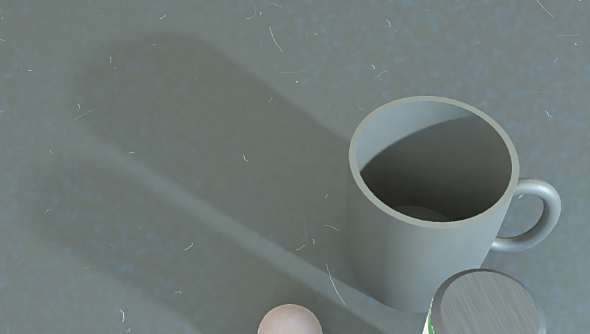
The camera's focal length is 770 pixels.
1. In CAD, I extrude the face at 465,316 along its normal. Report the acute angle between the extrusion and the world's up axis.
About 0 degrees.
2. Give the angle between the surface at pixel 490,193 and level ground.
About 88 degrees.
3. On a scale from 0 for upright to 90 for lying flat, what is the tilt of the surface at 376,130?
About 0 degrees.
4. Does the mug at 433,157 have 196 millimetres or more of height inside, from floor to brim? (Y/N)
N.
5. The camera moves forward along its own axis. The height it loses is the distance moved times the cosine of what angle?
About 38 degrees.
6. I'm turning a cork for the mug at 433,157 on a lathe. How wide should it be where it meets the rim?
About 89 millimetres.
